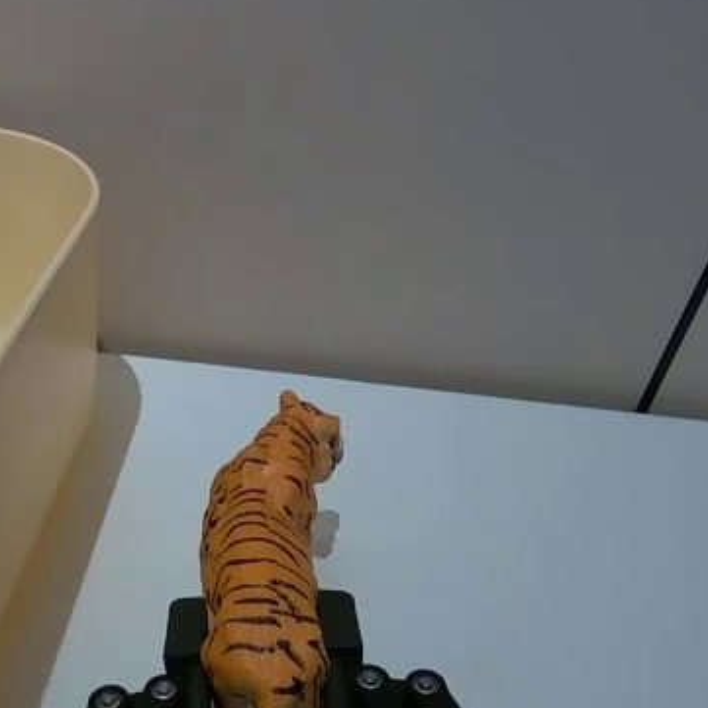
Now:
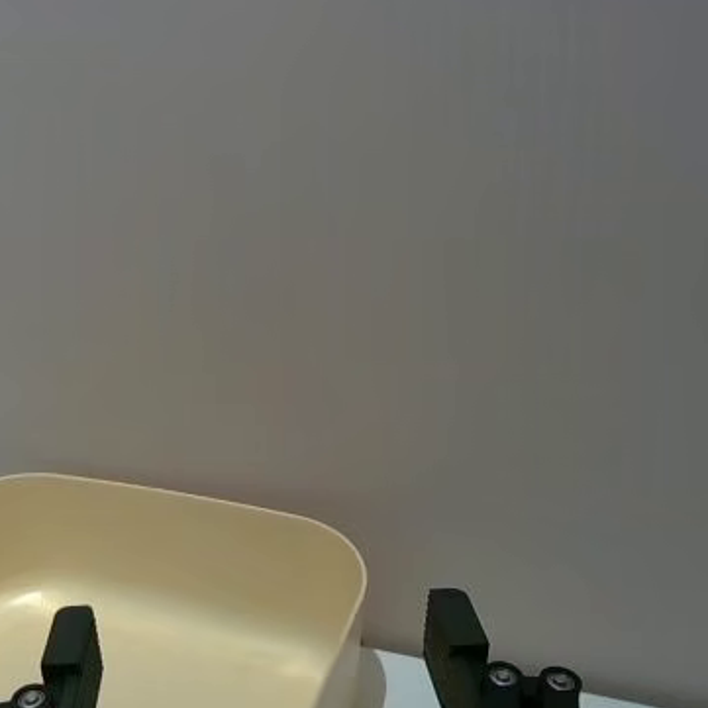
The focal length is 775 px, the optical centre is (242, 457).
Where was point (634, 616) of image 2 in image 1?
[468, 270]
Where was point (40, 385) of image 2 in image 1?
out of view
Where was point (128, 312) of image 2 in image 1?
out of view
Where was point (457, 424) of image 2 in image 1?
out of view
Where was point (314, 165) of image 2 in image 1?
out of view
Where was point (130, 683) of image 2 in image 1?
out of view
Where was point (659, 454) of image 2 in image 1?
out of view
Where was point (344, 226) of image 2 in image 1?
out of view
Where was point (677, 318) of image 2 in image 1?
out of view
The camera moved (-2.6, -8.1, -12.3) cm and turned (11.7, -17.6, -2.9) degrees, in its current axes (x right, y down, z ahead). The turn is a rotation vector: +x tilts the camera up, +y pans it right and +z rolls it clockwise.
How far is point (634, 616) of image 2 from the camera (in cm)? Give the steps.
Match in image 1: (468, 270)
Lens distortion: small
Without the rotation = (468, 270) rotated by (-11.7, 17.6, 2.9) degrees = (758, 437)
Disparity in y = 437 - 616 = -179 px
Pixels from centre = 437 - 457 = -20 px
Depth = (focal length * move down - pixels from centre * move ahead) / disparity = (775 * (-8.1) - (-20) * (-12.3)) / (-179) = (-6277.5 - 246) / (-179) = -6523.5 / (-179) = 36.4 cm
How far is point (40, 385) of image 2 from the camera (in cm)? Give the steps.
Match in image 1: out of view, so can't triangulate
Depth by eye: about 42.1 cm
